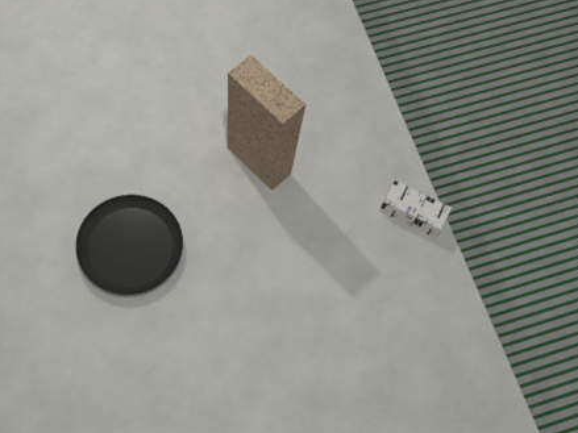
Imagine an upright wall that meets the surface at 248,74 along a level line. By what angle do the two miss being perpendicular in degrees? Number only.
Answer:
0
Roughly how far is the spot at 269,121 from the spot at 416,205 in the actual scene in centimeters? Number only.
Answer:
29.0
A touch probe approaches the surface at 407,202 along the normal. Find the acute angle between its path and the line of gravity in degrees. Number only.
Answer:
0
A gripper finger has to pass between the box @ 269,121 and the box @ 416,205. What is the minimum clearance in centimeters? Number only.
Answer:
15.4
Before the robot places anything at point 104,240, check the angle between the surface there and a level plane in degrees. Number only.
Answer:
0
